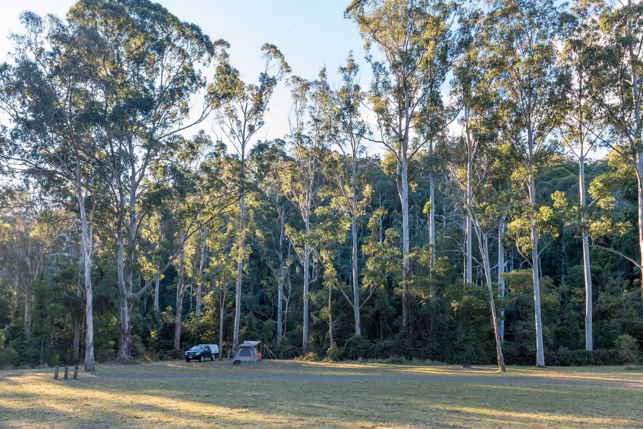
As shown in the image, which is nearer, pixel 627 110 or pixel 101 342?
pixel 627 110

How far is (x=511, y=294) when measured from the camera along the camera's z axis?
107 feet

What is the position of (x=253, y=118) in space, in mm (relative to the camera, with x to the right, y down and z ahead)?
(-5278, -7411, 37312)

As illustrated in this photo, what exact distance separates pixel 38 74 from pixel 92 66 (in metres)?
2.84

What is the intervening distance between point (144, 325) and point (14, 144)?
2039 cm

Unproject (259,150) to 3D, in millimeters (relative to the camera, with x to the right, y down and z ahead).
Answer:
(-4452, -4553, 34531)

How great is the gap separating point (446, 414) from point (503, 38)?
81.2 feet

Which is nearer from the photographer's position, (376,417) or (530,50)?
(376,417)

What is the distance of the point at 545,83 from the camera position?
1094 inches

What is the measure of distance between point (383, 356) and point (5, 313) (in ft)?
107

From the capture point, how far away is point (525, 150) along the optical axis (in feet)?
98.0

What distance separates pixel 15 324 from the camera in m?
33.8

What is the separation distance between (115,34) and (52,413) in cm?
2440

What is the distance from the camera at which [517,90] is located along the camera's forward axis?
28828mm

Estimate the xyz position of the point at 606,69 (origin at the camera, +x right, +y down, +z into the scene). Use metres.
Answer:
(15.77, -8.01, 26.67)

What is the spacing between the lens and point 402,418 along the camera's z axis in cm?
967

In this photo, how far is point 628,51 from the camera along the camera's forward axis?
27.1 metres

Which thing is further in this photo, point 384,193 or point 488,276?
point 384,193

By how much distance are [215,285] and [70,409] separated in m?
28.5

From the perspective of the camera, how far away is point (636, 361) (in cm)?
2614

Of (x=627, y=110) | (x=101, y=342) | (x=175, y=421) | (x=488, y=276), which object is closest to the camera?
(x=175, y=421)

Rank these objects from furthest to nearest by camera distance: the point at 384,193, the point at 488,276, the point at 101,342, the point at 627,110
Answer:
the point at 384,193, the point at 101,342, the point at 627,110, the point at 488,276

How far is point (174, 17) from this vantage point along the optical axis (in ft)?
99.7
